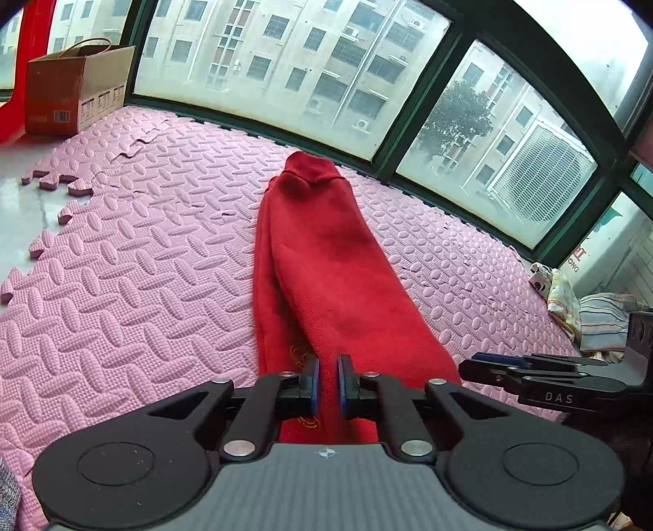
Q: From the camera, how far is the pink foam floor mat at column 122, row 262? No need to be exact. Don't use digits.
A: twenty-two centimetres
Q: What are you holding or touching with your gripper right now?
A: I'm not gripping anything; my jaws are open in front of the red fabric.
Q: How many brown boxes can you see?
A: I can see one brown box.
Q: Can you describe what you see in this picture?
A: A piece of red fabric lies on a pink textured foam mat beside large windows, with my black-and-grey gripper in front of it, a brown box at the upper left, and another black gripper and some cloths at the right.
